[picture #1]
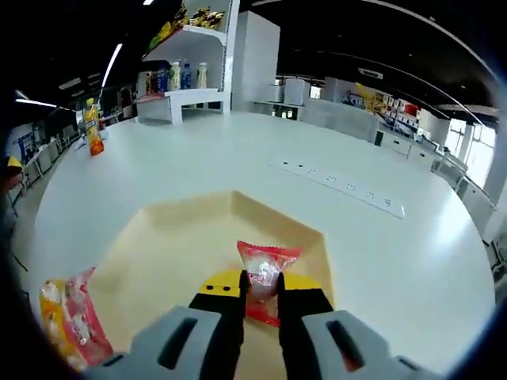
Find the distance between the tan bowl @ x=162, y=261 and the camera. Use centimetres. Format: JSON {"value_cm": 13.0}
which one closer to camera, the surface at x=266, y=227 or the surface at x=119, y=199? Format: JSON {"value": "surface at x=266, y=227"}
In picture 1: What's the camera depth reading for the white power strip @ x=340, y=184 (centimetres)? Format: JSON {"value_cm": 29.6}
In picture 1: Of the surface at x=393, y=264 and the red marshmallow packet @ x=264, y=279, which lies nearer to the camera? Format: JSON {"value": "red marshmallow packet @ x=264, y=279"}
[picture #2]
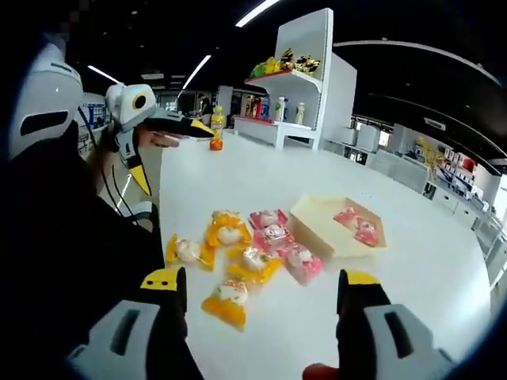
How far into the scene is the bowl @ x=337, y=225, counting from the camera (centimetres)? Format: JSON {"value_cm": 31.8}
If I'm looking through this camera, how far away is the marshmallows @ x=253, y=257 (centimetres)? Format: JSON {"value_cm": 20.7}
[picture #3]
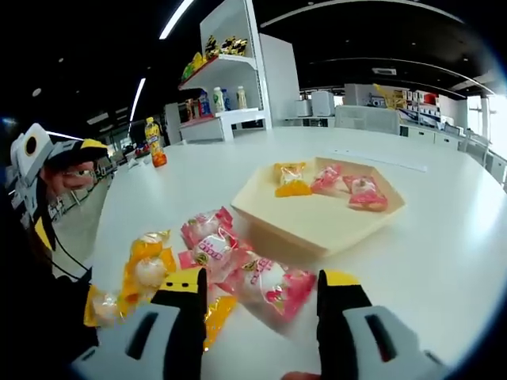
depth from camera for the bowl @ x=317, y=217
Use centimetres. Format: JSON {"value_cm": 18.4}
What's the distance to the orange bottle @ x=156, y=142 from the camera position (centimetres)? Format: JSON {"value_cm": 57.4}
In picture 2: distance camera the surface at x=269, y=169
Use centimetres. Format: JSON {"value_cm": 60.0}
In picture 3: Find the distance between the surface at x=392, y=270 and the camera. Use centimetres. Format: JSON {"value_cm": 10.1}
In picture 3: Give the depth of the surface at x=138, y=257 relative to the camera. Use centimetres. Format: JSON {"value_cm": 13.0}
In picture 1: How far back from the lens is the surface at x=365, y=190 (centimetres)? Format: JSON {"value_cm": 28.9}
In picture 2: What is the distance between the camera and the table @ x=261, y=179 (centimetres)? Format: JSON {"value_cm": 50.5}
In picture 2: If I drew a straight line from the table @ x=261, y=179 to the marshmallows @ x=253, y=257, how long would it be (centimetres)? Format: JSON {"value_cm": 32.2}
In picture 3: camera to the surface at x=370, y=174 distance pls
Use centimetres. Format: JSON {"value_cm": 21.3}
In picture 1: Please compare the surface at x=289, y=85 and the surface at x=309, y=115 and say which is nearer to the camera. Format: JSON {"value": "surface at x=309, y=115"}
